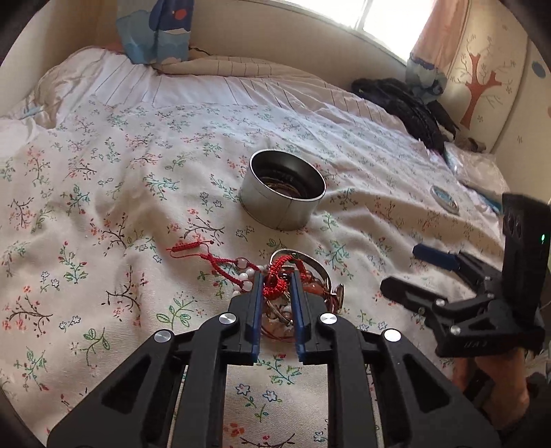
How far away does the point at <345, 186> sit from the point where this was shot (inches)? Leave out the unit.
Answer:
12.3
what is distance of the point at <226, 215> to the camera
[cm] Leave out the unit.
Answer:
22.8
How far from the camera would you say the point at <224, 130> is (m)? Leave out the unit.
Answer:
0.354
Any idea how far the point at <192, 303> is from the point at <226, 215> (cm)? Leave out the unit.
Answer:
10.4
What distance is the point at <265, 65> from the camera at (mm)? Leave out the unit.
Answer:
716
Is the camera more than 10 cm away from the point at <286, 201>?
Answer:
yes
